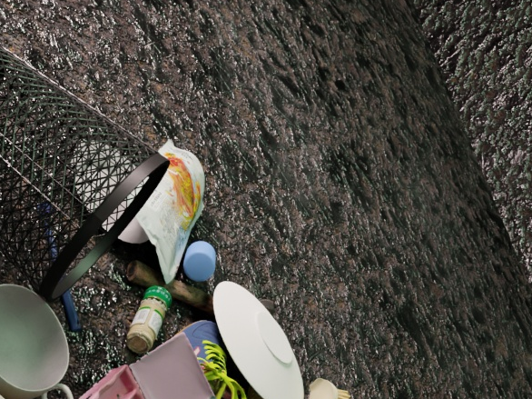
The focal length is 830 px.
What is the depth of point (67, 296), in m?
1.09
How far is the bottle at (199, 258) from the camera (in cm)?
130.6
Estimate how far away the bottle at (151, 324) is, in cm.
116.6
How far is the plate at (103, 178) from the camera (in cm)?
124.8
